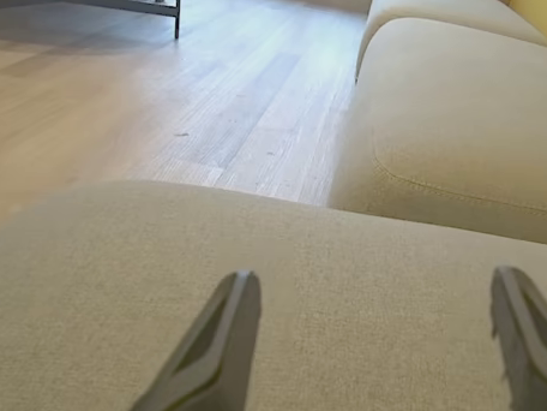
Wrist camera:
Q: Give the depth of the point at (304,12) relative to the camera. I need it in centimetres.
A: 334.2 centimetres
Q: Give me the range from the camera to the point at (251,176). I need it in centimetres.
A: 137.1 centimetres
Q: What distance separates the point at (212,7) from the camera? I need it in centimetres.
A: 301.9 centimetres
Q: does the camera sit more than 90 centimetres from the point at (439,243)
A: nope
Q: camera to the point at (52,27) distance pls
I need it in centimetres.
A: 225.2 centimetres
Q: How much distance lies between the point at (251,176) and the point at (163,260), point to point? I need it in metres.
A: 0.998 metres
